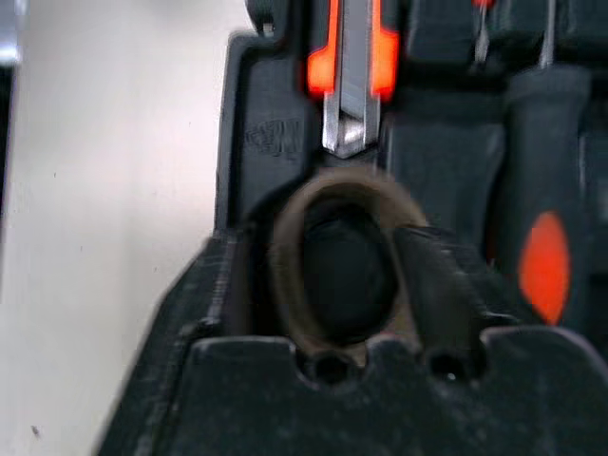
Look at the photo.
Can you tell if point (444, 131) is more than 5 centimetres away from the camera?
Yes.
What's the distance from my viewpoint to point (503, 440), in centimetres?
4.4 centimetres.
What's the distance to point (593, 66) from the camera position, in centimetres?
10.4 centimetres.
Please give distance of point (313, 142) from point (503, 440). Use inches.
3.2 inches.
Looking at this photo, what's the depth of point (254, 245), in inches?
4.2 inches.
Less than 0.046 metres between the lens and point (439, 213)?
No.
